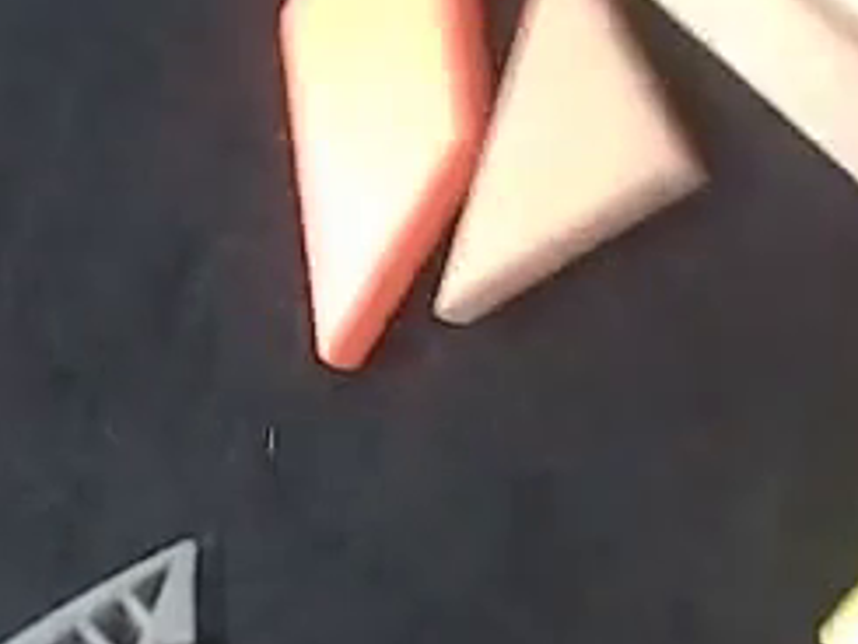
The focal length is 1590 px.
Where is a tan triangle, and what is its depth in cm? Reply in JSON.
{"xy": [583, 155], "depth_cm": 18.6}
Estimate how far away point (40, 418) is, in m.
0.251
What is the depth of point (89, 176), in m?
0.247
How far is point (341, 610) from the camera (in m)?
0.213
